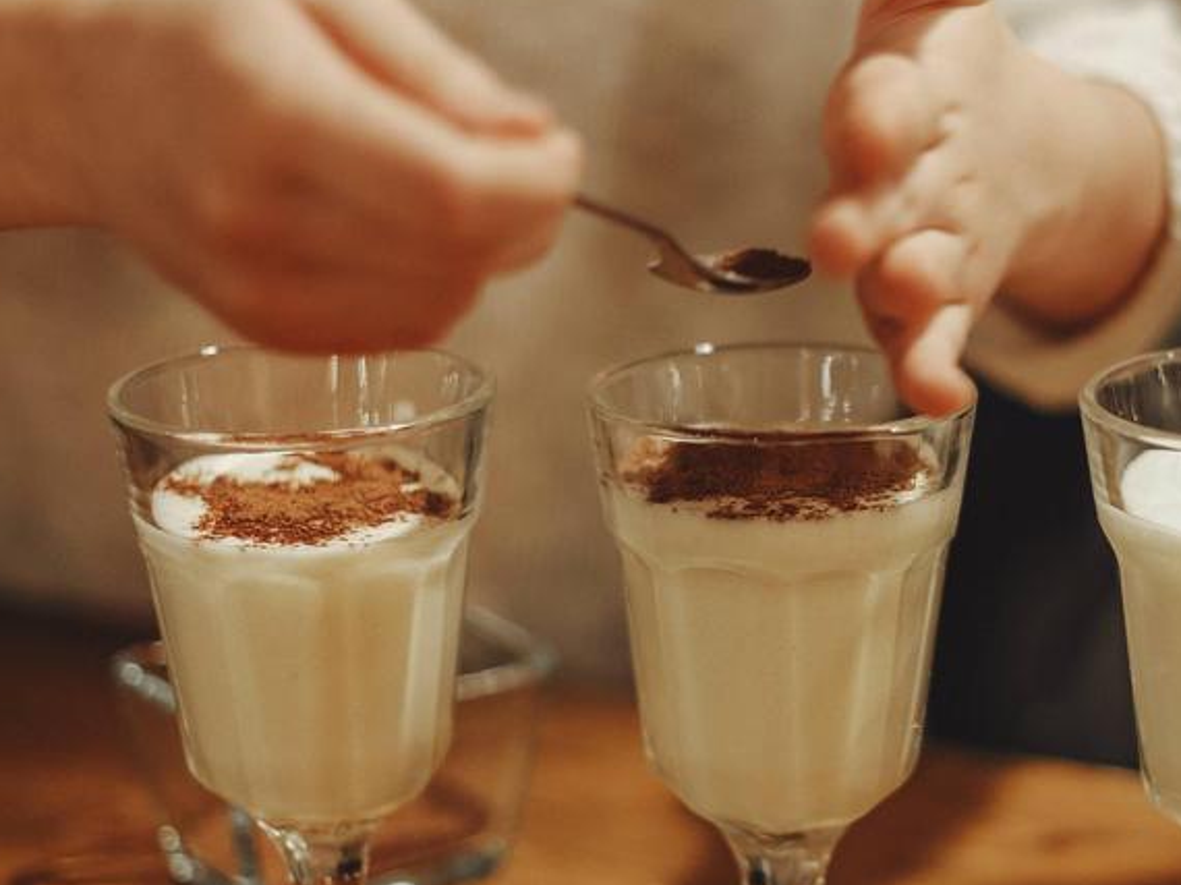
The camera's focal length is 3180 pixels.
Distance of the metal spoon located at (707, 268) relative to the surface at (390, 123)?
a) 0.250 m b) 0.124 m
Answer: b)
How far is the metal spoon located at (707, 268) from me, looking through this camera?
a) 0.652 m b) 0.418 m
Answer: a)
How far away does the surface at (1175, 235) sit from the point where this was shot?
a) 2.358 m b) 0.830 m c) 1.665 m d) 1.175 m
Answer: b)
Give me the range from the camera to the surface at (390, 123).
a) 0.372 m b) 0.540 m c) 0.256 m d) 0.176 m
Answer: b)
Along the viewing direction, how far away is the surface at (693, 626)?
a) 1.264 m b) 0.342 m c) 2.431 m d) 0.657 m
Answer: d)
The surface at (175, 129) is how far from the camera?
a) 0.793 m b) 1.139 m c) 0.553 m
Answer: c)
